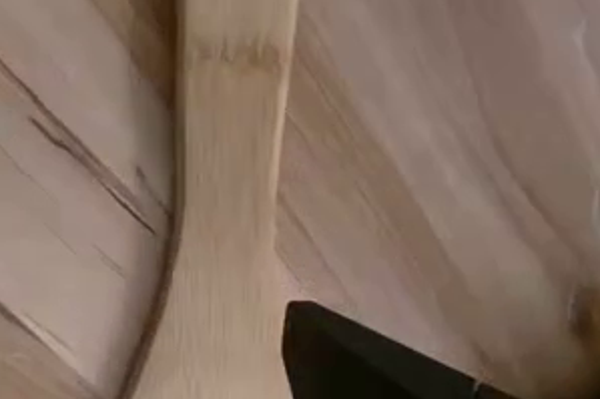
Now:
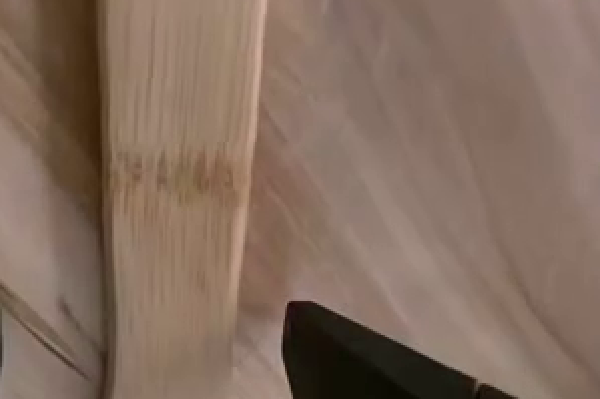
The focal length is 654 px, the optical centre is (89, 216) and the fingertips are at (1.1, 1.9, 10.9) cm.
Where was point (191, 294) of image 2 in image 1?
[244, 158]
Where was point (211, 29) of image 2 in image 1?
out of view
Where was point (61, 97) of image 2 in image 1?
out of view
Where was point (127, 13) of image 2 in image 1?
out of view
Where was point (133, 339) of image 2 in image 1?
[195, 202]
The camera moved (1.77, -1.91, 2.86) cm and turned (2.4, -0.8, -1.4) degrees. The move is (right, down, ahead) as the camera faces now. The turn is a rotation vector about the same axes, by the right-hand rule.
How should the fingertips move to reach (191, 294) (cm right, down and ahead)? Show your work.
Same point in image 1: (244, 158)
Lens distortion: small
Corrected for the turn = (244, 158) rotated by (-2.4, 0.8, 1.4) degrees = (254, 189)
Shift in y = 189 - 294 = -105 px
Pixels from centre = 189 - 216 = -27 px
Depth = (focal length · move down - pixels from centre · move ahead) / shift = (654 · (-1.91) - (-27) · 2.86) / (-105) = (-1249.14 - (-77.22)) / (-105) = -1171.92 / (-105) = 11.2 cm
Right of the camera = (x - centre x) · depth / focal length = (191 - 89) · 11.2 / 654 = 1.7 cm
Down from the camera = (y - centre y) · depth / focal length = (294 - 216) · 11.2 / 654 = 1.3 cm
Offset = (right, down, depth) - fingertips = (1.7, 1.3, 11.2) - (1.1, 1.9, 10.9) = (0.6, -0.6, 0.3) cm
Between the fingers? yes
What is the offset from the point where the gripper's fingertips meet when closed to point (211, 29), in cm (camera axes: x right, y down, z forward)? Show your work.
Same point in image 1: out of view, so can't triangulate
Depth by eye ≈ 9.2 cm
Right of the camera = (x - centre x) · depth / focal length = (211 - 89) · 9.2 / 654 = 1.7 cm
Down from the camera = (y - centre y) · depth / focal length = (29 - 216) · 9.2 / 654 = -2.6 cm
Offset = (right, down, depth) - fingertips = (1.7, -2.6, 9.2) - (1.1, 1.9, 10.9) = (0.6, -4.5, -1.7) cm
Between the fingers? no
